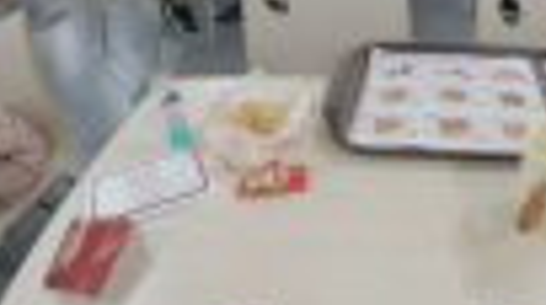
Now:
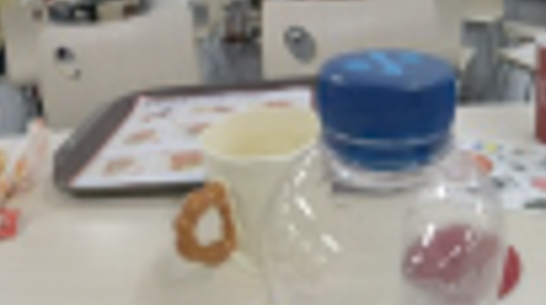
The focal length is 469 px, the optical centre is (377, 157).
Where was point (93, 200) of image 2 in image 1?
[373, 158]
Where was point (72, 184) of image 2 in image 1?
[349, 141]
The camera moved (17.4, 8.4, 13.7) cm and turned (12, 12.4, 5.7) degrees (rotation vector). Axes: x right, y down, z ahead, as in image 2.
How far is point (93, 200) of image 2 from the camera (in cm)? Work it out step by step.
Same point in image 1: (373, 158)
Lens distortion: too large to triangulate
Estimated depth ≈ 41.8 cm
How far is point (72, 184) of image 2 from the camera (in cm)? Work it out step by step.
Same point in image 1: (349, 141)
Lens distortion: too large to triangulate
Estimated depth ≈ 42.7 cm
